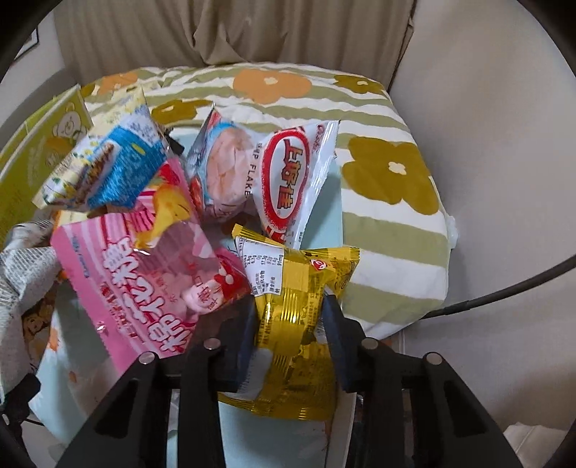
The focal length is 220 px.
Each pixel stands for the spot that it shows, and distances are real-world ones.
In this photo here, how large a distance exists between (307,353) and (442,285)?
0.45 m

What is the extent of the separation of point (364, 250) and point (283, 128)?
39.3cm

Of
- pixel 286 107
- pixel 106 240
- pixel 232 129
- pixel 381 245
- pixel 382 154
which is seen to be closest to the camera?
pixel 106 240

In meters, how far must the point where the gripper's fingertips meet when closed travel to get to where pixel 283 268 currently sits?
0.03

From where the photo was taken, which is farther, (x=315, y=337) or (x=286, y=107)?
(x=286, y=107)

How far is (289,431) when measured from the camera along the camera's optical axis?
11.1 centimetres

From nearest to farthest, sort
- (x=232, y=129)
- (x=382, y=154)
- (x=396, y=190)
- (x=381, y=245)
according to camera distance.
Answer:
(x=232, y=129) → (x=381, y=245) → (x=396, y=190) → (x=382, y=154)

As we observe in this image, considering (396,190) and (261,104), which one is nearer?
(396,190)

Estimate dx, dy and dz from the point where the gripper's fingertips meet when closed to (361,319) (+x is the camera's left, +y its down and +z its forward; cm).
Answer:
(-14.7, 11.4, 29.0)

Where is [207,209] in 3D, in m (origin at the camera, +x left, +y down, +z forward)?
(0.051, -0.023, 0.131)

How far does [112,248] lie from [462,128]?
0.82 metres

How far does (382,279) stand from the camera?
1.321 feet

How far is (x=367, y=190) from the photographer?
1.495ft

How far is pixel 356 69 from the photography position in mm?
893

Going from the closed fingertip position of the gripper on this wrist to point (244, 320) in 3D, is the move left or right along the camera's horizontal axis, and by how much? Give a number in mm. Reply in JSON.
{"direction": "left", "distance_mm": 21}

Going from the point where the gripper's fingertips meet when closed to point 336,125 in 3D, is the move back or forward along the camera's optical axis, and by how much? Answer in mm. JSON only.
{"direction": "forward", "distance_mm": 28}

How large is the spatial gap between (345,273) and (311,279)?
3.1cm

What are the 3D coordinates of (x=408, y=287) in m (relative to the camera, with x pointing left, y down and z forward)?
(-0.241, 0.084, 0.397)

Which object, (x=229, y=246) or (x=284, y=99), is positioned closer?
(x=229, y=246)

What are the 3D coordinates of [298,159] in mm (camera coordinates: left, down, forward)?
(-7, -60, 146)

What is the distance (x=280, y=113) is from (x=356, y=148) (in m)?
0.26

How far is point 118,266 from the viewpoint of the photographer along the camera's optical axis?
0.08 meters

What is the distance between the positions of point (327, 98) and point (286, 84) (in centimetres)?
15.8

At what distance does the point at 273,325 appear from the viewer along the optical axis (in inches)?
3.93

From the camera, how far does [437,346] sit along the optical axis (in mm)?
546

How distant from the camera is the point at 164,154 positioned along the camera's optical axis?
0.394ft

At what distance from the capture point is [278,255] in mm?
121
